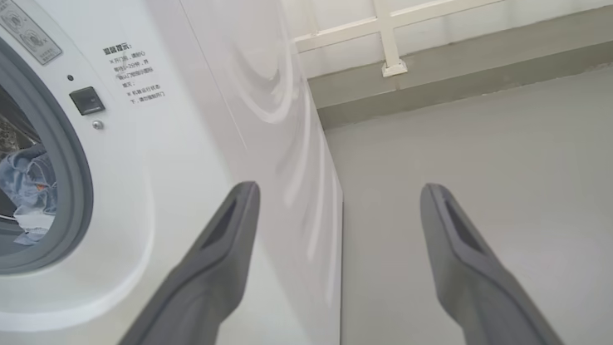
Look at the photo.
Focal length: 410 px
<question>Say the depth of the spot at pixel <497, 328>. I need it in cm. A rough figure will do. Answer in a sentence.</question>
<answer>The spot at pixel <497, 328> appears at a camera distance of 7 centimetres.</answer>
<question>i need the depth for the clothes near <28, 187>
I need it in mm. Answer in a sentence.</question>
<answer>Seen from the camera, the clothes near <28, 187> lies at a depth of 497 millimetres.</answer>
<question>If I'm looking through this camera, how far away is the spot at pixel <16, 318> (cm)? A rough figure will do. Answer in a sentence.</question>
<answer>Measured from the camera, the spot at pixel <16, 318> is 52 centimetres away.</answer>
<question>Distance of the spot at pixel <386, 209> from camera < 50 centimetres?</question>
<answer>no</answer>
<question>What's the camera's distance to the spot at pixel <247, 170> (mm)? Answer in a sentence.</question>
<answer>The estimated depth of the spot at pixel <247, 170> from the camera is 398 millimetres.</answer>
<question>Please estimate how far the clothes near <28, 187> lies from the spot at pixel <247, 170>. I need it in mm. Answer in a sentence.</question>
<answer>The clothes near <28, 187> and the spot at pixel <247, 170> sit about 292 millimetres from each other.</answer>
